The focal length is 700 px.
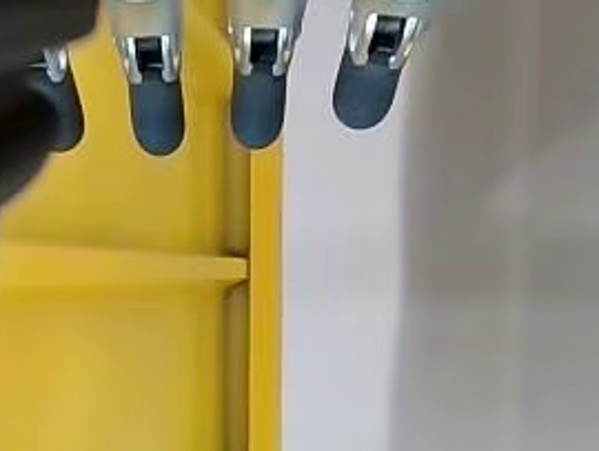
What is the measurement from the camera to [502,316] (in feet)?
2.38

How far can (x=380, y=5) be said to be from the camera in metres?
0.13

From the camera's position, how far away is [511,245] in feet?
2.39

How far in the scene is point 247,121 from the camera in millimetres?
175

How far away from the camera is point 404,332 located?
753 millimetres

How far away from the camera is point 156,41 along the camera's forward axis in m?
0.16

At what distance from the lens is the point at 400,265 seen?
0.76m
